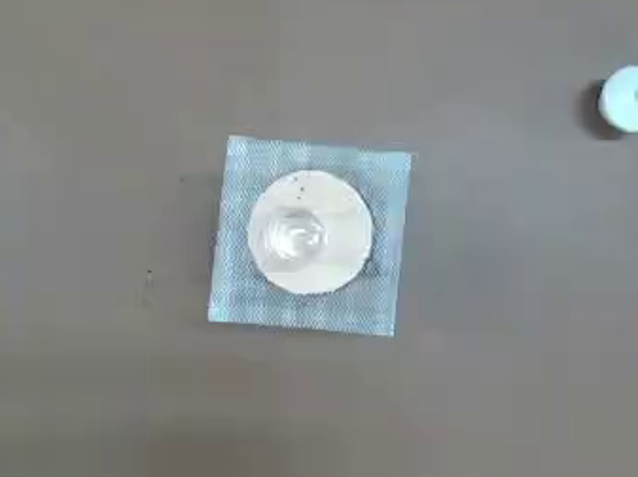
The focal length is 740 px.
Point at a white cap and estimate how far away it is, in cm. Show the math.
Location: (633, 91)
Endpoints: (632, 67), (632, 131)
Size in pixels = 131 − 67 = 64 px
Real size ≈ 5.1 cm
Depth = focal length × real size ÷ size in pixels = 740 × 5.1 ÷ 64 = 59.0 cm
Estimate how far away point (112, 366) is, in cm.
62.4
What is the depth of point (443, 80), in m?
0.620
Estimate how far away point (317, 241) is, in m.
0.484
